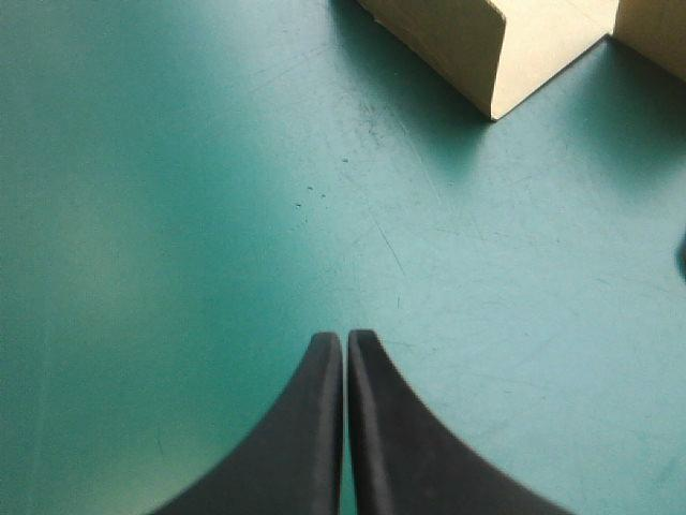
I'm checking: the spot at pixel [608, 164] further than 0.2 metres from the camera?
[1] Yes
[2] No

1

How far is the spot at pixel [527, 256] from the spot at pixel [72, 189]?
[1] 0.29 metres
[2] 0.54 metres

1

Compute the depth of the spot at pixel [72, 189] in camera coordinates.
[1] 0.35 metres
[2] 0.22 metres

1

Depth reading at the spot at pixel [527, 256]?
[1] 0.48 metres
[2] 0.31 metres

2

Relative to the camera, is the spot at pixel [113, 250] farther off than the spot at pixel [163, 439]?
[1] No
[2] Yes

2

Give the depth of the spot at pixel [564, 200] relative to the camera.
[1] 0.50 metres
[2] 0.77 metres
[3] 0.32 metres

3

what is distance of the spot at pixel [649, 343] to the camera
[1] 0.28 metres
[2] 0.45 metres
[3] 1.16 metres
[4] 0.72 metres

1

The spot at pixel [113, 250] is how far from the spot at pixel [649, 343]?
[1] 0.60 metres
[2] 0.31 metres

2

